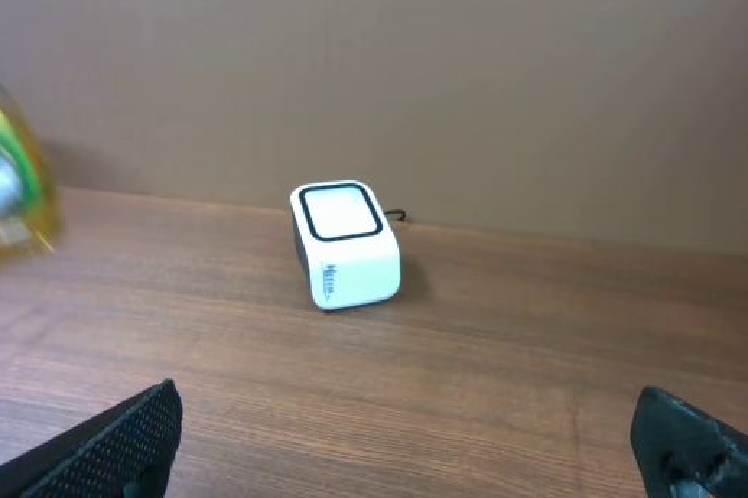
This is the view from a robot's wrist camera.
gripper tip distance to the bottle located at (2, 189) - 0.210 meters
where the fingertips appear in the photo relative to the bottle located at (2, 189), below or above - below
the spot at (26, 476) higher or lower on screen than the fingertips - lower
